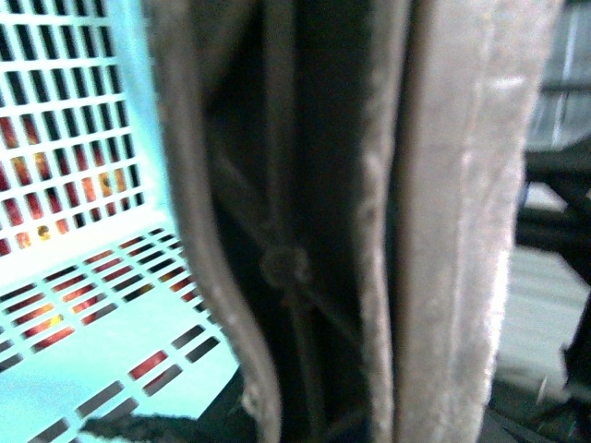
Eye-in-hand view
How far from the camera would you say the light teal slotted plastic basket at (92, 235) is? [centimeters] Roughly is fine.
Maybe 29 cm.
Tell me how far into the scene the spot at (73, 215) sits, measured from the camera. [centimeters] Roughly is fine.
The camera is 27 cm from the spot at (73, 215).
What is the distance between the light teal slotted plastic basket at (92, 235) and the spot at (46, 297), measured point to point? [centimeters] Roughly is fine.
My estimate is 6 cm.
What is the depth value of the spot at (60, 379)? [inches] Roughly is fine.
Maybe 8 in.
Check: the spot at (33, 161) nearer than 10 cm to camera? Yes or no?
No.
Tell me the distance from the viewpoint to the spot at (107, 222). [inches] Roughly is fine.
About 12 in from the camera.
